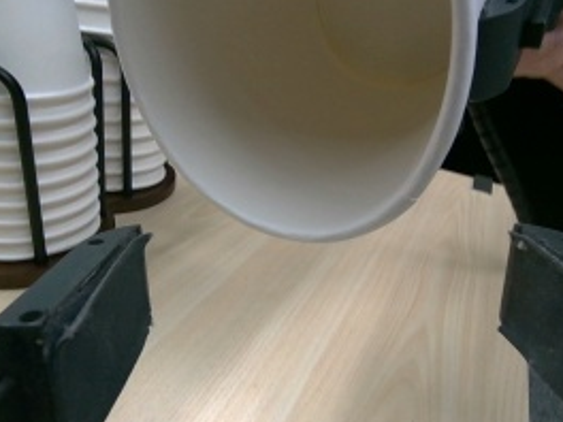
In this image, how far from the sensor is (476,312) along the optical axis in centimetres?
30.2

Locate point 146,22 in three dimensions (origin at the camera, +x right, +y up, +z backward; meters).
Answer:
(-0.035, 0.049, -0.121)

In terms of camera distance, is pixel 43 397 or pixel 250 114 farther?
pixel 250 114

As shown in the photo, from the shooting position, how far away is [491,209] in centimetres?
44.0

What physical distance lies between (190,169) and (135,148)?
239 mm

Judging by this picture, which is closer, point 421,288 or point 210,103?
point 210,103

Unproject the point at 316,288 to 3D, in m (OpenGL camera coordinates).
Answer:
(0.023, -0.051, -0.305)

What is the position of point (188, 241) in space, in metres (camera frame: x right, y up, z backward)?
(-0.067, -0.022, -0.335)

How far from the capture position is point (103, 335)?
0.252 ft

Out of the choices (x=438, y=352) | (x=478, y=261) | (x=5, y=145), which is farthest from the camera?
(x=478, y=261)

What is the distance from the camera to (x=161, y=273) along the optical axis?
29.9 centimetres

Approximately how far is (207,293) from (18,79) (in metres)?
0.155

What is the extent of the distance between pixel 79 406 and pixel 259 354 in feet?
0.608

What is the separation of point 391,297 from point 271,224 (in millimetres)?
208

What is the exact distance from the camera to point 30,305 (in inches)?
2.63

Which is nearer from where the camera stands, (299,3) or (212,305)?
(299,3)

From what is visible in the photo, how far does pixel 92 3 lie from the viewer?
0.947 ft

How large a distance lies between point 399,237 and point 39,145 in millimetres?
266

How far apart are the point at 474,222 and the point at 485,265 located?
6.9 centimetres

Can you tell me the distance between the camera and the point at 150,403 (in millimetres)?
213

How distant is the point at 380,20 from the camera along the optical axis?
15.3cm

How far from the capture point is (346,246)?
14.01 inches

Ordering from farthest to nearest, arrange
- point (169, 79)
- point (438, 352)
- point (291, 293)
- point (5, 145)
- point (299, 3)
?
point (291, 293) → point (438, 352) → point (5, 145) → point (299, 3) → point (169, 79)
